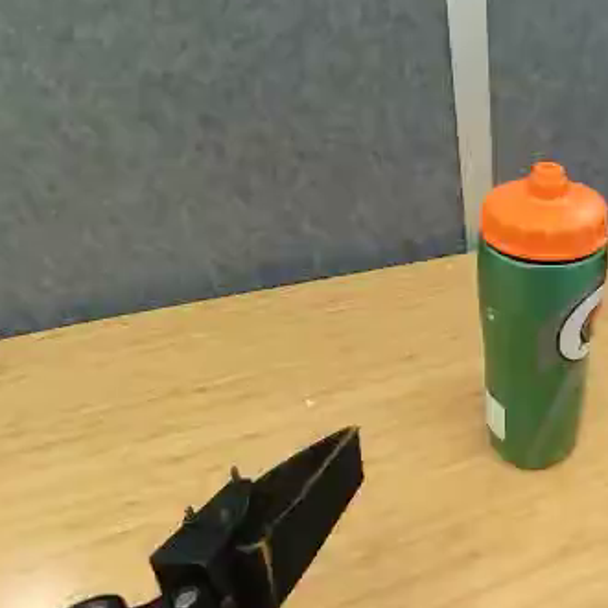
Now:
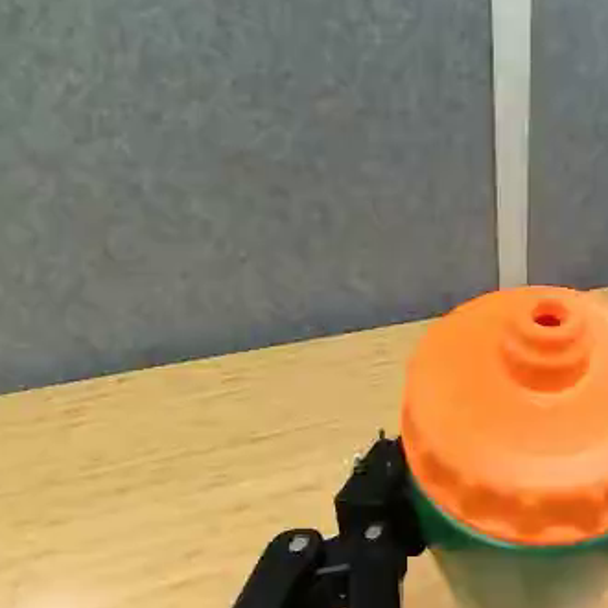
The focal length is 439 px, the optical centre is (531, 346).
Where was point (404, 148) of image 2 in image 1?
[350, 71]
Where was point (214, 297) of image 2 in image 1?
[149, 244]
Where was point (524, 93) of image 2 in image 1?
[480, 10]
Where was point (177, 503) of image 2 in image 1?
[109, 457]
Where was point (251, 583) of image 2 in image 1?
on the gripper
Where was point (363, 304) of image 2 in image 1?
[318, 253]
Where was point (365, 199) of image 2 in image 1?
[311, 132]
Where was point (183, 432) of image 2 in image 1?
[117, 385]
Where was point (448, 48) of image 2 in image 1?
out of view
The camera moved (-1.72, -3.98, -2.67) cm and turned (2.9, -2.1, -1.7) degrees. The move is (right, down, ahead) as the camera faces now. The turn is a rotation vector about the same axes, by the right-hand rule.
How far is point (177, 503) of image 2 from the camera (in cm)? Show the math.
In image 1: (109, 457)
Lens distortion: too large to triangulate
Depth ≈ 36.9 cm
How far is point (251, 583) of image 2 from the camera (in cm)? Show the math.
In image 1: it moves with the camera, so can't triangulate
Depth ≈ 10.7 cm
